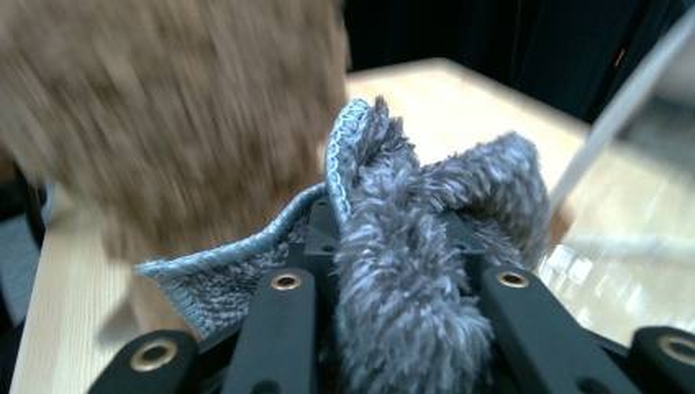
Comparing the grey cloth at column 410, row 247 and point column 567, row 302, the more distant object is point column 567, row 302.
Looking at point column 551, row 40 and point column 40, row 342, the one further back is point column 551, row 40.
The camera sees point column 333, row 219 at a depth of 94 millimeters.
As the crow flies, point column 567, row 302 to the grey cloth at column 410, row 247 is 247 millimeters.
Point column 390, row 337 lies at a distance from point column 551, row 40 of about 1531 millimeters.
